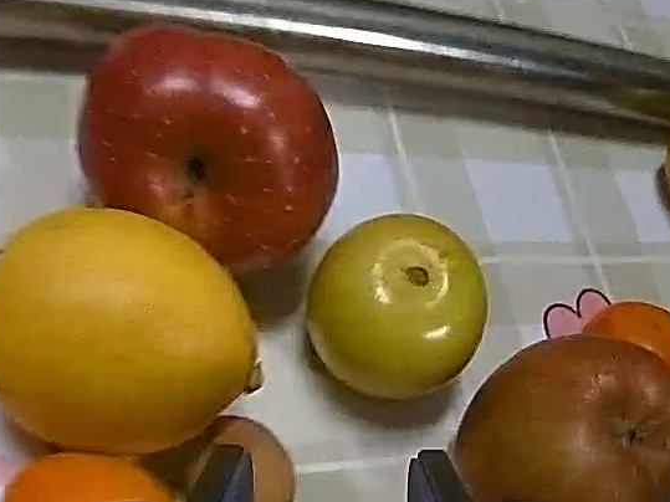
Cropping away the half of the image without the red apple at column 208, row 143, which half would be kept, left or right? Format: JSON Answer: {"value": "left"}
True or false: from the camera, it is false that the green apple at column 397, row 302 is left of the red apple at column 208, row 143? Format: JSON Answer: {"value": "true"}
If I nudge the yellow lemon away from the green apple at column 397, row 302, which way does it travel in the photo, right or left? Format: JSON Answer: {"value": "left"}
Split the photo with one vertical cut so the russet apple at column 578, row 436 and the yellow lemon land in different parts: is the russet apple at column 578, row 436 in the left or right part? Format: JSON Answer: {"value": "right"}
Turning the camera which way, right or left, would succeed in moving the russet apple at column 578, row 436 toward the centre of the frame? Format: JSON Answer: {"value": "right"}
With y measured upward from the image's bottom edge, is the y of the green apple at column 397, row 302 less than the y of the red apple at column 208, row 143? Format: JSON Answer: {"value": "yes"}
